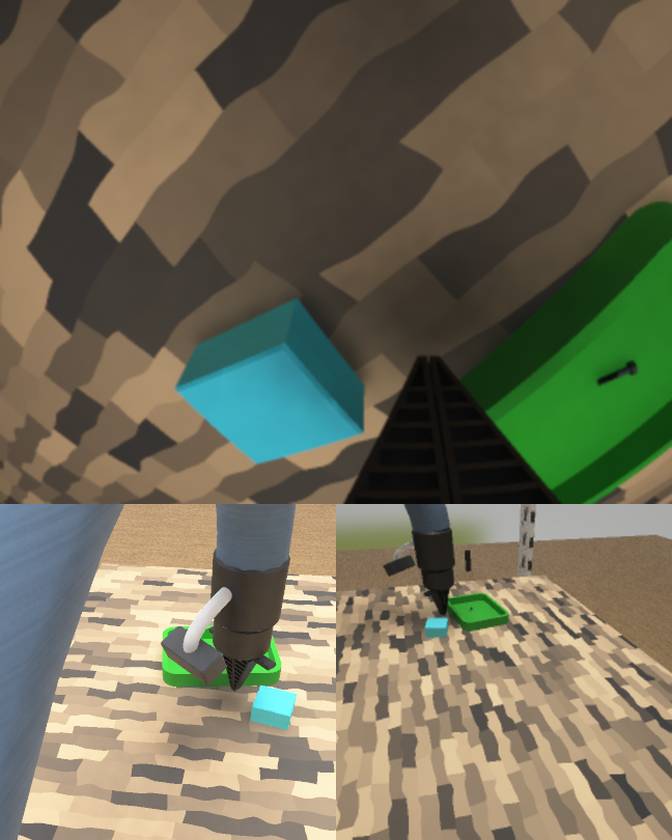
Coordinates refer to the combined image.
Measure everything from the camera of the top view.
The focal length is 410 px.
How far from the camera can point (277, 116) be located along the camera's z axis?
0.326 ft

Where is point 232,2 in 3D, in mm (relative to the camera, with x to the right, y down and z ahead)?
(-27, -61, 87)

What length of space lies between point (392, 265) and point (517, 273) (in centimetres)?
3.8

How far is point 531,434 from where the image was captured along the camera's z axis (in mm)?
143

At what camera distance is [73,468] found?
194 mm

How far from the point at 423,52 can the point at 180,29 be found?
0.204ft

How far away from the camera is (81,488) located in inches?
8.13

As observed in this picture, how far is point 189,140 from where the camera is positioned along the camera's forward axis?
0.340 feet

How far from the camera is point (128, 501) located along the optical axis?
0.665 ft

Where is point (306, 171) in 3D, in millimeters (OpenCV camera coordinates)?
(-8, -21, 105)

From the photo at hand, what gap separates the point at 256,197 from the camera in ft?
0.359

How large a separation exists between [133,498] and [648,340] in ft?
0.918

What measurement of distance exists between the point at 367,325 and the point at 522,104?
79 mm

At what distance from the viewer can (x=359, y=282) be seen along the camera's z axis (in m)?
0.119
